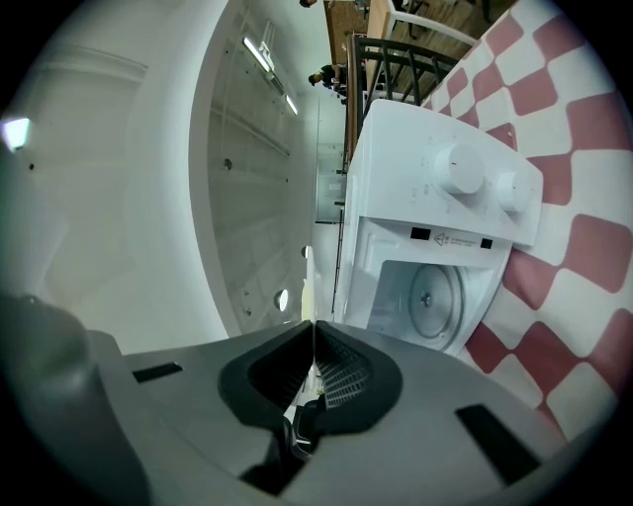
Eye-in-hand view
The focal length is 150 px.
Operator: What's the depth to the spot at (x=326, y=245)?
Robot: The depth is 262.7in.
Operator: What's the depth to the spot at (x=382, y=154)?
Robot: The depth is 3.7in.
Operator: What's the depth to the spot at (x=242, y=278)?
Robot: The depth is 140.4in.
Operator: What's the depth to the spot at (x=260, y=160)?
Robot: The depth is 147.6in.
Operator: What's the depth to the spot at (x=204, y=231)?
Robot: The depth is 42.8in.
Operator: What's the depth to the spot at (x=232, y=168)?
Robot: The depth is 109.6in.
